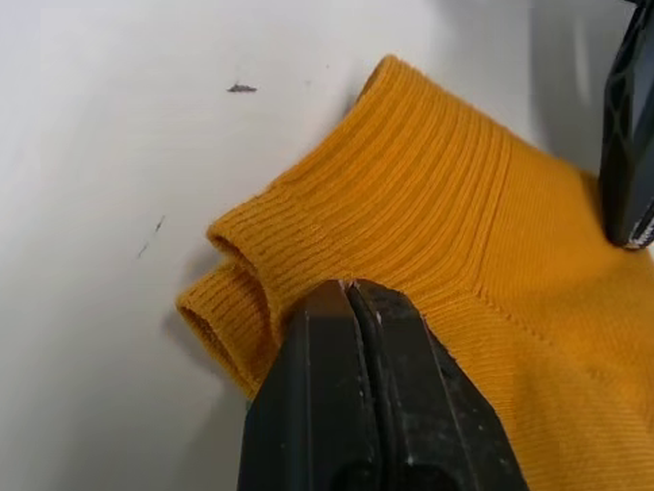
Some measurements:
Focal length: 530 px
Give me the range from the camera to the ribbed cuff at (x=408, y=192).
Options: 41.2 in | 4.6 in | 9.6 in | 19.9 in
4.6 in
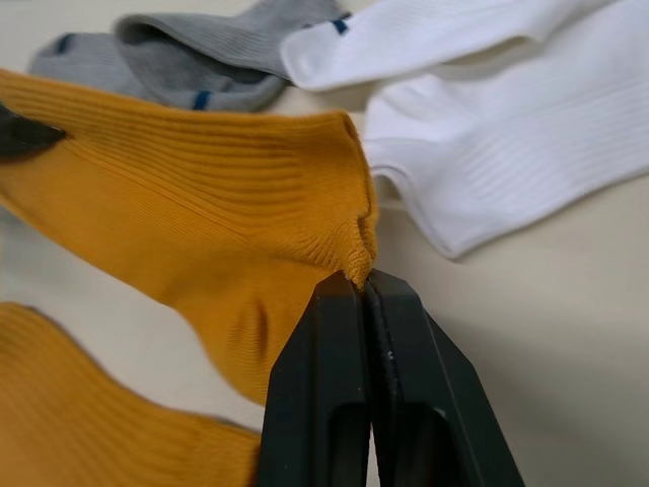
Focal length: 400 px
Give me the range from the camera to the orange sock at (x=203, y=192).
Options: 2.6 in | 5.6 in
5.6 in
